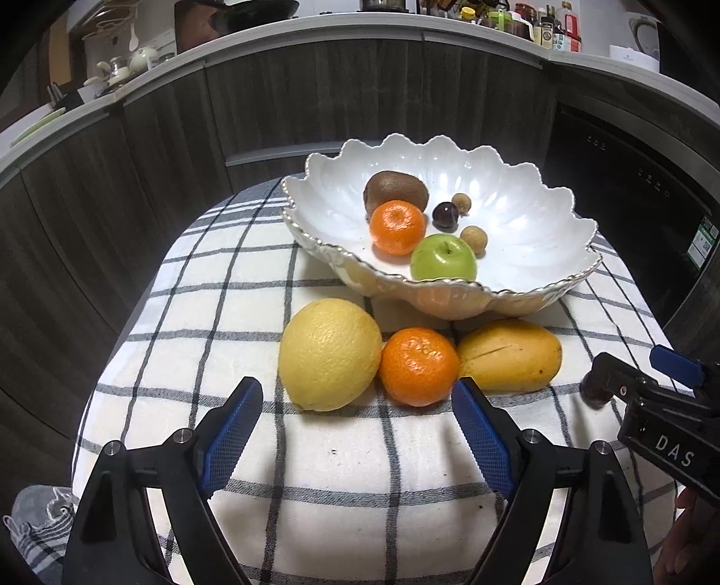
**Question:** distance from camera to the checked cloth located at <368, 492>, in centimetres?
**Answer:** 12.1

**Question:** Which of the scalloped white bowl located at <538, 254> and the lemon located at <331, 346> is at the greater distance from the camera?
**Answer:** scalloped white bowl

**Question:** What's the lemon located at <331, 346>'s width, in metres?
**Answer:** 0.051

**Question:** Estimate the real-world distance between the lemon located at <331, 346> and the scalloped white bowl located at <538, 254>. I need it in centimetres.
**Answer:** 21.9

